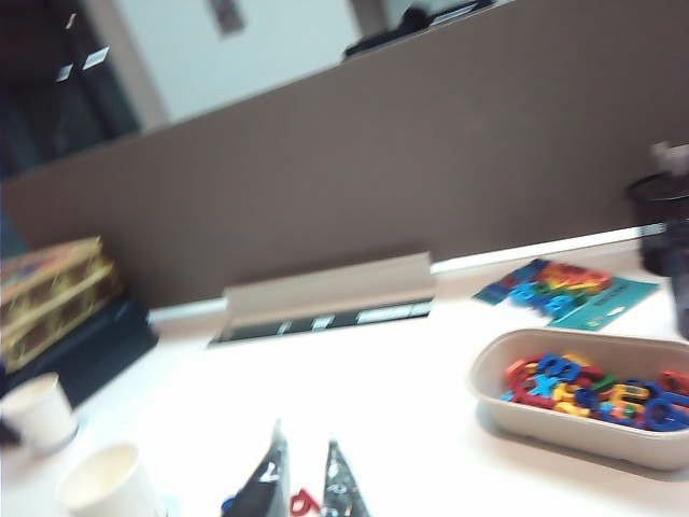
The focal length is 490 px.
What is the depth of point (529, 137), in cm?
63.5
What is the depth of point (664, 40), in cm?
55.3
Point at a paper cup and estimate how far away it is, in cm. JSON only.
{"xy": [37, 409], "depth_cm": 58.6}
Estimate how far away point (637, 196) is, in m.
0.564
